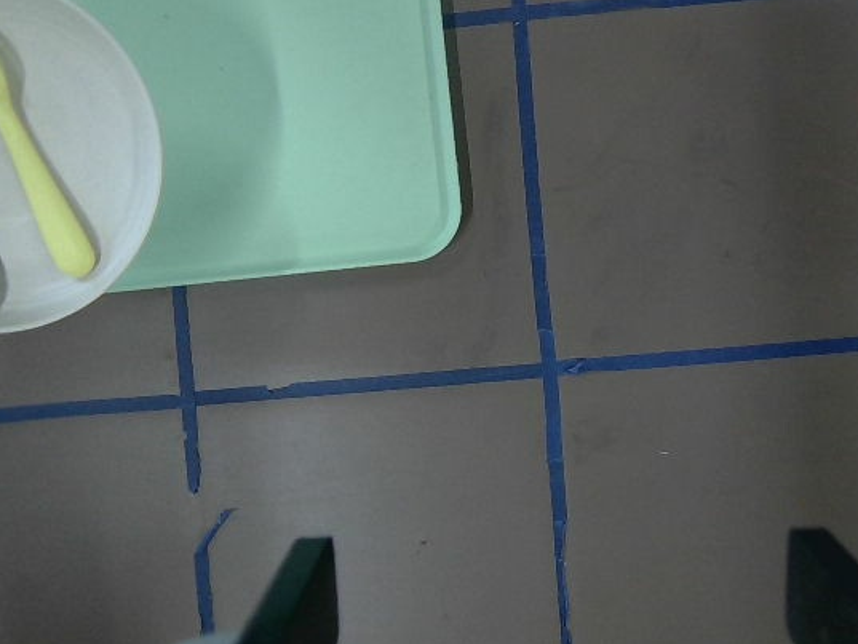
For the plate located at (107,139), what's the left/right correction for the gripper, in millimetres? 271 mm left
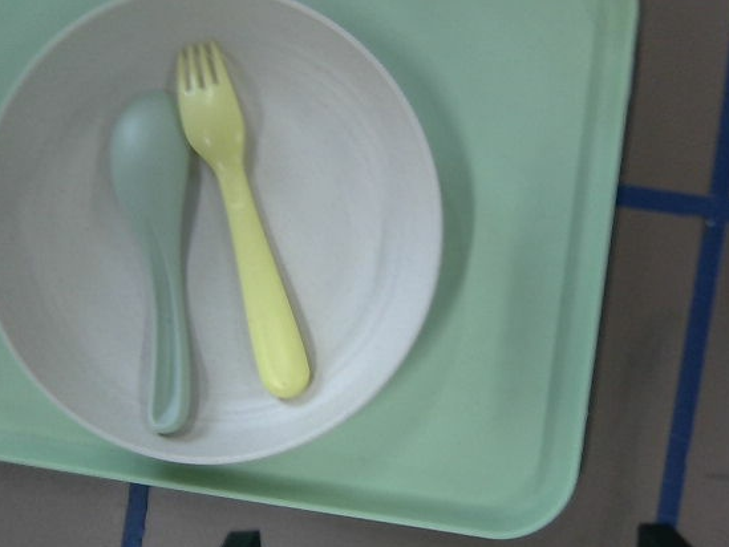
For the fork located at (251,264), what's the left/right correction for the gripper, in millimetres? 78 mm left
